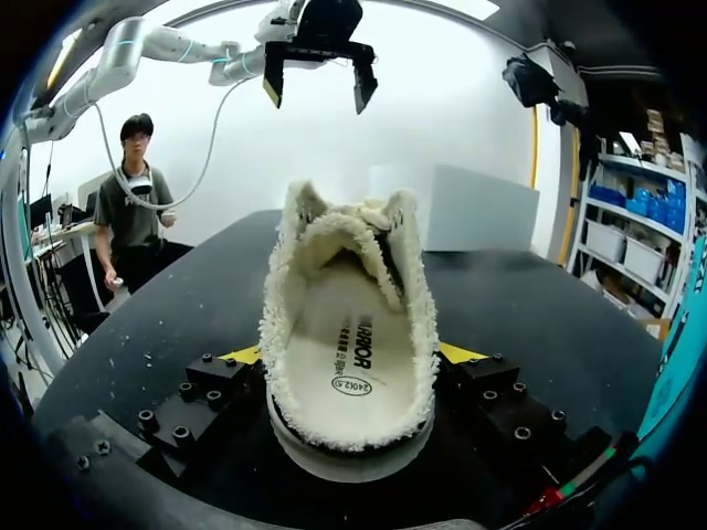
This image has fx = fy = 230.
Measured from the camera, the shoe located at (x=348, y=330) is 4.6 inches away.
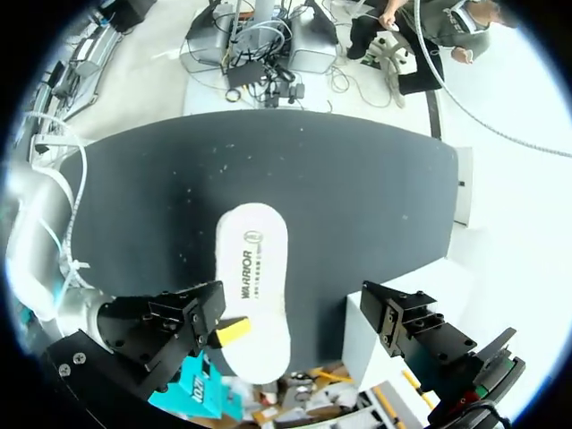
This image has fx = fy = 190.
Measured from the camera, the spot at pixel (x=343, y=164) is 13.2 inches away.
